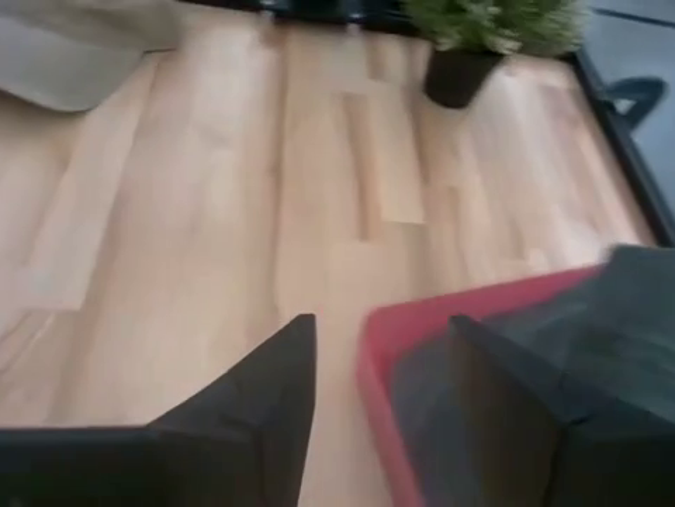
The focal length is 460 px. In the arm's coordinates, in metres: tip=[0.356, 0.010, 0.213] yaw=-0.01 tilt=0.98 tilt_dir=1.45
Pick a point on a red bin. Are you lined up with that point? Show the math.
Red bin: pixel (460, 304)
Where the gripper would land if it went straight down: (301, 484)
Gap right in the image ≈ 0.106 m
Gap up in the image ≈ 0.116 m
Image right, in the arm's axes = (cos(yaw), sin(yaw)) = (cos(-0.01), sin(-0.01)) = (1.000, -0.010)
Image up, in the arm's axes = (-sin(yaw), cos(yaw)) = (0.010, 1.000)
Move = gap right * image right + gap up * image up = 0.106 * (1.000, -0.010) + 0.116 * (0.010, 1.000) = (0.107, 0.115) m
Target = tip + move = (0.356, 0.010) + (0.107, 0.115) = (0.463, 0.125) m
Distance to move = sqrt(0.107^2 + 0.115^2) = 0.157 m
Lined up (within 0.02 m)? 0.157 >= 0.02, so no
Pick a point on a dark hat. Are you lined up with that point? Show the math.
Dark hat: pixel (647, 317)
Where the gripper would land if it went straight down: (301, 484)
Gap right in the image ≈ 0.140 m
Gap up in the image ≈ 0.048 m
Image right, in the arm's axes = (cos(yaw), sin(yaw)) = (cos(-0.01), sin(-0.01)) = (1.000, -0.010)
Image up, in the arm's axes = (-sin(yaw), cos(yaw)) = (0.010, 1.000)
Move = gap right * image right + gap up * image up = 0.140 * (1.000, -0.010) + 0.048 * (0.010, 1.000) = (0.140, 0.047) m
Target = tip + move = (0.356, 0.010) + (0.140, 0.047) = (0.496, 0.057) m
Distance to move = sqrt(0.140^2 + 0.047^2) = 0.148 m
Lined up (within 0.02 m)? 0.148 >= 0.02, so no
